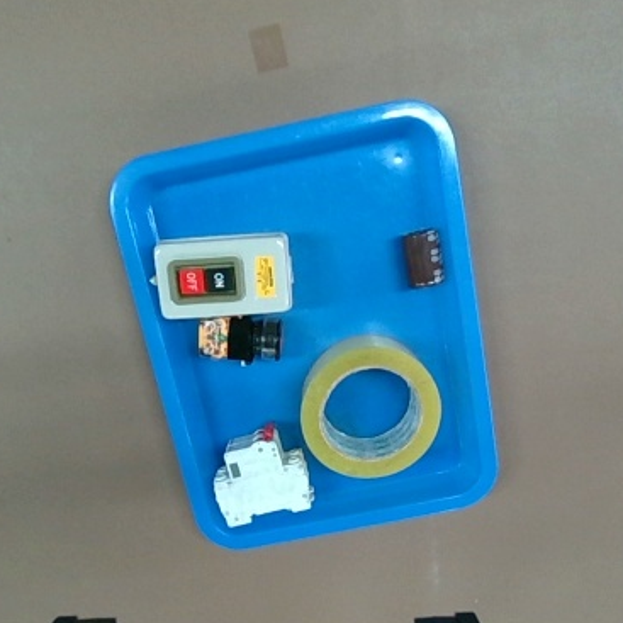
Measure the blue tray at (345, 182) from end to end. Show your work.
Physical span ~ 32.8 cm
Opposite edges: (272, 129), (357, 526)
Span in the image = sqrt((357 - 272)**2 + (526 - 129)**2) = 406 px
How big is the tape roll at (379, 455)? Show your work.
Physical span ~ 11.5 cm
Opposite edges: (370, 335), (370, 477)
Span in the image = 477 - 335 = 142 px
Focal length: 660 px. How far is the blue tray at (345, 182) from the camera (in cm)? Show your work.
Depth = focal length * physical span / span in the image = 660 * 32.8 / 406 = 53.3 cm
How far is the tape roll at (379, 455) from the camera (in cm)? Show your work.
Depth = focal length * physical span / span in the image = 660 * 11.5 / 142 = 53.5 cm
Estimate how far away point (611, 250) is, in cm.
53.3
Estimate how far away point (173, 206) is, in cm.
51.9
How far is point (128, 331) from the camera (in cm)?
54.9
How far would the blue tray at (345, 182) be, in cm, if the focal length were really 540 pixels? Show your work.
Depth = focal length * physical span / span in the image = 540 * 32.8 / 406 = 43.6 cm
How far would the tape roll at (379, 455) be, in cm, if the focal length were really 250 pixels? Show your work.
Depth = focal length * physical span / span in the image = 250 * 11.5 / 142 = 20.2 cm
